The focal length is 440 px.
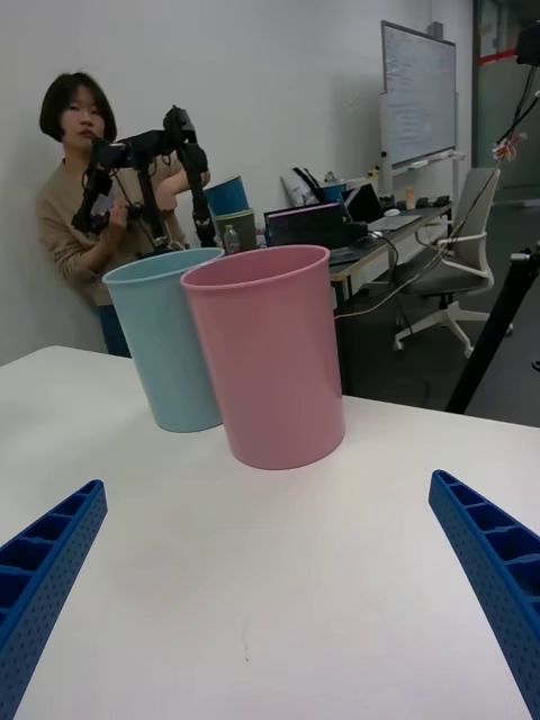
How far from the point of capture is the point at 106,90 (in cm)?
166.9

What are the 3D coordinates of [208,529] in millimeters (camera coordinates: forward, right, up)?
(430, -55, -162)

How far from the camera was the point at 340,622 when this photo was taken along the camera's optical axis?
320 mm

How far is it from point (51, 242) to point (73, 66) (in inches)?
26.08

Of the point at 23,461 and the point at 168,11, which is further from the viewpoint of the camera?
the point at 168,11

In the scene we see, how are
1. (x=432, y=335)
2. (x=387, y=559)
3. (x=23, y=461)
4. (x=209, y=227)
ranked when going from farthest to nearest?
(x=432, y=335) > (x=209, y=227) > (x=23, y=461) > (x=387, y=559)

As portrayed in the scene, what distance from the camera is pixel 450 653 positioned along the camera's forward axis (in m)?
0.287

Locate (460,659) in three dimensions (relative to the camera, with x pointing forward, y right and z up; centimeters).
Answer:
(28.3, 12.6, -19.2)

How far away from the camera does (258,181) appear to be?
2.344 meters

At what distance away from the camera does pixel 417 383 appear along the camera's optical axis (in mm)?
2136

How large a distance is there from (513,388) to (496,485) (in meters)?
1.744

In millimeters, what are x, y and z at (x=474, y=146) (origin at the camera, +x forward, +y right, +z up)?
(4838, 2309, 2398)

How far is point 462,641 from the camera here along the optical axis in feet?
0.959

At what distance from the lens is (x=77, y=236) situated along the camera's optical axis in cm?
148.4

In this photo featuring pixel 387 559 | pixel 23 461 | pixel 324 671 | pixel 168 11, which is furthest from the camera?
pixel 168 11

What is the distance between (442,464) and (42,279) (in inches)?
60.09

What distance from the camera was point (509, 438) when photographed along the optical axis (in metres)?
0.472

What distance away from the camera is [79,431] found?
0.660 metres

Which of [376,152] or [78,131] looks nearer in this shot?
[78,131]

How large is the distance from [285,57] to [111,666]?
2.868 metres

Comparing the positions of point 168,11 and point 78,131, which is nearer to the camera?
point 78,131

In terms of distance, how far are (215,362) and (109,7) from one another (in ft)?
6.087

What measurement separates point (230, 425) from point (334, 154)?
9.288ft
